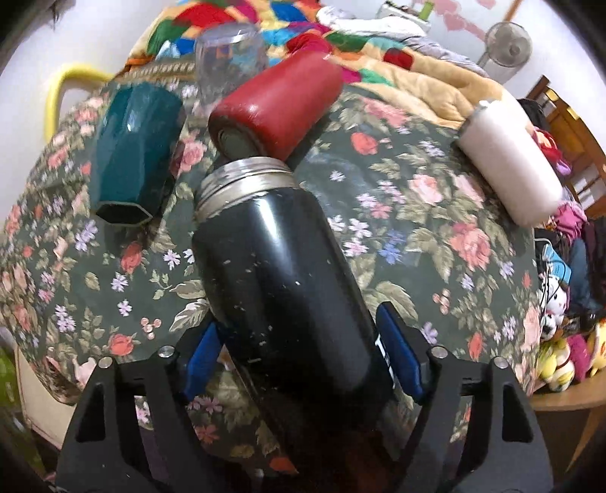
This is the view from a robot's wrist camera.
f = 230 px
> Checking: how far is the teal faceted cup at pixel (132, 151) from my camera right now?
10.4cm.
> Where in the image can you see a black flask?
(280, 276)
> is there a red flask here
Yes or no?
Yes.
